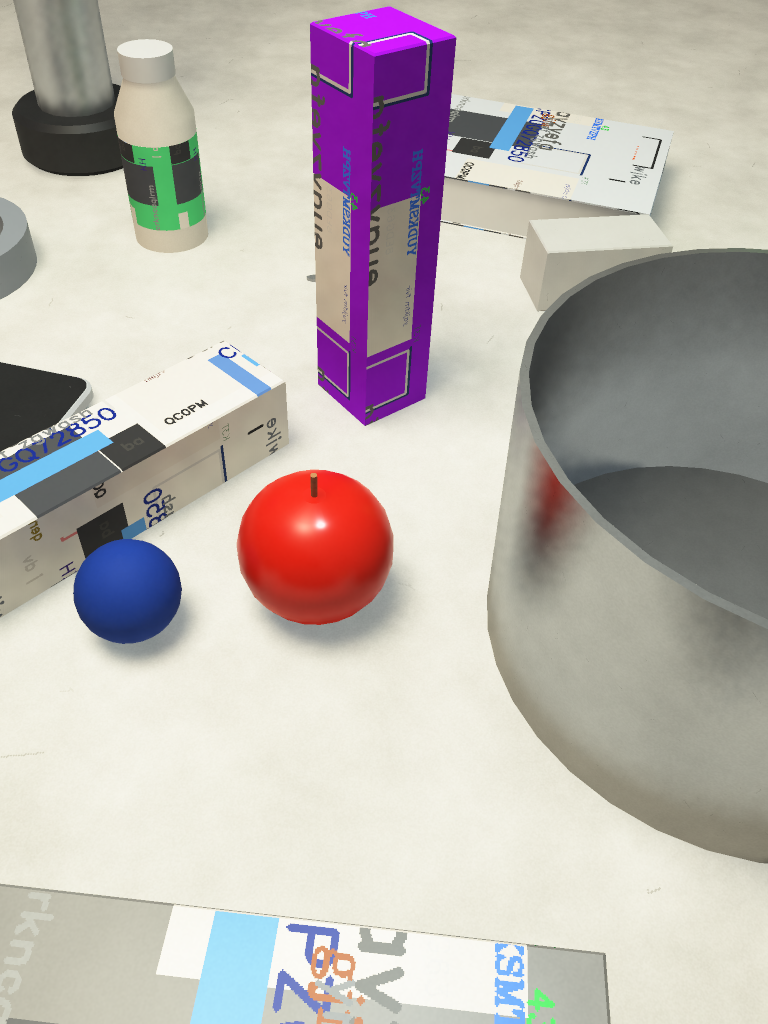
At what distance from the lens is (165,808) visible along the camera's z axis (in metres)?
0.300

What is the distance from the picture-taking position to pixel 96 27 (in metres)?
0.584

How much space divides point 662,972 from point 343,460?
0.249 metres

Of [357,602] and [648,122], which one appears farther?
[648,122]

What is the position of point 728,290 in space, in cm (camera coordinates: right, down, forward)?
(13.9, -9.0, 35.8)

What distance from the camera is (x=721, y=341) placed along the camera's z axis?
37.5 centimetres

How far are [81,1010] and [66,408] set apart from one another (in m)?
0.309

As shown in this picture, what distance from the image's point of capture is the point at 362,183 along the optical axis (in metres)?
0.357

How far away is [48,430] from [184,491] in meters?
0.062

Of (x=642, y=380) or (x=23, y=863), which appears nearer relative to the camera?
(x=23, y=863)

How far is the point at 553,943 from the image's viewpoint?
0.274 metres

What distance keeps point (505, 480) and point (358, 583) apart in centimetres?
6.5

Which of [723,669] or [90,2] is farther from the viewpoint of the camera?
[90,2]

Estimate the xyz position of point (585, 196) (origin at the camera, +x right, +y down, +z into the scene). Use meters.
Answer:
(0.127, -0.198, 0.557)

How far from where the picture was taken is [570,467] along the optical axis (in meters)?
0.400

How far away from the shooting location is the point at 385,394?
437mm

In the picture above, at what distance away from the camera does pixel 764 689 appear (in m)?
0.231
